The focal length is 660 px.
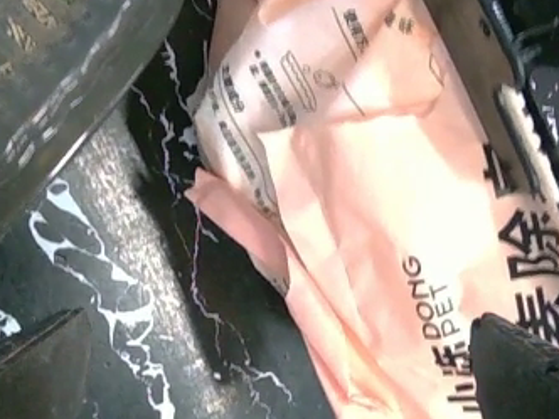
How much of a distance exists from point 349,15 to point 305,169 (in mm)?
54

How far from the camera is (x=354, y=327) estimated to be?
0.24m

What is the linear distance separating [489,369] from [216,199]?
149 millimetres

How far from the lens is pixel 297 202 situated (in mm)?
238

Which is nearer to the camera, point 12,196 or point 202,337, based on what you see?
point 12,196

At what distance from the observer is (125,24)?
0.22m

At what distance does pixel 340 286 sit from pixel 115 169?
0.12 m

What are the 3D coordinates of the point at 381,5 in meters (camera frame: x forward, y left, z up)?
(0.216, -0.033, 0.066)

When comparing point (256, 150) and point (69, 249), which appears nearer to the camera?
point (256, 150)

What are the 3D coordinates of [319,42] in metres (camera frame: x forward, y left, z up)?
(0.223, -0.013, 0.056)

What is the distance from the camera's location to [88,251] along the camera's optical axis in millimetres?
300

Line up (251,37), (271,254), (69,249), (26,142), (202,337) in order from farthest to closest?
(202,337) → (69,249) → (271,254) → (251,37) → (26,142)

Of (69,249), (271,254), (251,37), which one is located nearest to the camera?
(251,37)

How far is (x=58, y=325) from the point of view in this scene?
0.13 metres

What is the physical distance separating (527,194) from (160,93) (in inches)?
7.00

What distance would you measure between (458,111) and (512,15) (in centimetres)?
3.8

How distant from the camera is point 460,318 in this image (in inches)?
8.92

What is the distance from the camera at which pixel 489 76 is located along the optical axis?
0.622 feet

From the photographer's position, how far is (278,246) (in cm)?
25.2

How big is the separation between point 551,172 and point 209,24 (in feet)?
0.61

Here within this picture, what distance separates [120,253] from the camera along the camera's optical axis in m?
0.31

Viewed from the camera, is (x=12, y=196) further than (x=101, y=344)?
No

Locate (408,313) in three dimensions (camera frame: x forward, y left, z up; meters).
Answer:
(0.232, -0.046, -0.037)
